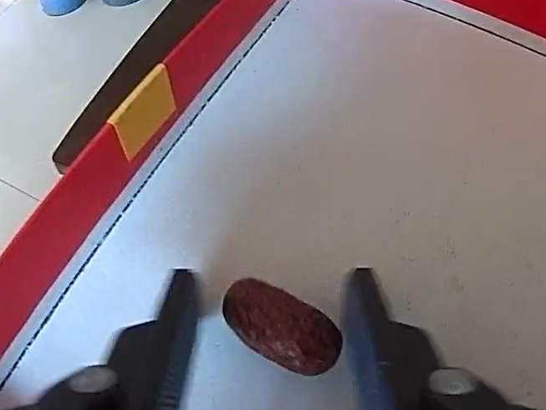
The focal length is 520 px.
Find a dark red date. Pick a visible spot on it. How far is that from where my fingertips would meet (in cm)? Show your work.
Where the fingertips would meet: at (268, 290), depth ≈ 13.1 cm
Dark red date: at (283, 337), depth ≈ 10.4 cm
Ahead = object depth − fingertip depth = 10.4 − 13.1 = -2.7 cm
Right of the fingertips ≈ 0.3 cm
Down from the fingertips ≈ 0.3 cm
Straight-line distance = √(ahead² + right² + down²) = √((-2.7)² + 0.3² + 0.3²) = 2.7 cm
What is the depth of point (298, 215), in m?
0.141
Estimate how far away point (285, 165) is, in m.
0.151
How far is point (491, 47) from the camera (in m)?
0.187
